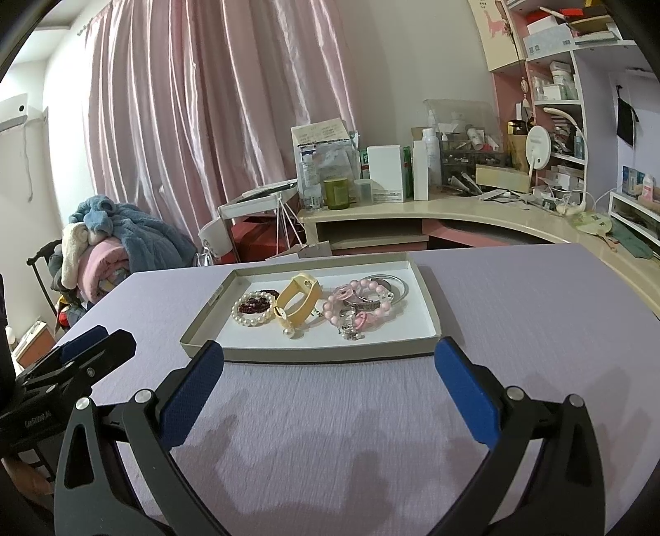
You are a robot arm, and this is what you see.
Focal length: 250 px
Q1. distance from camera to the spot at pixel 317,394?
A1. ~0.218 meters

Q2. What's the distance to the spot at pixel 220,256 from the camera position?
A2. ~0.760 meters

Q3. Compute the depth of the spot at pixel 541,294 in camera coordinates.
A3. ~0.267 meters

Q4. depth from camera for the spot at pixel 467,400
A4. ~0.073 meters

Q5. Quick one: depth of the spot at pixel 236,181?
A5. ~1.081 meters

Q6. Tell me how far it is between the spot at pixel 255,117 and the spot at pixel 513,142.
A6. ~1.101 meters

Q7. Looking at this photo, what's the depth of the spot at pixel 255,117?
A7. ~0.910 meters

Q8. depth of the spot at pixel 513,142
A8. ~0.763 meters

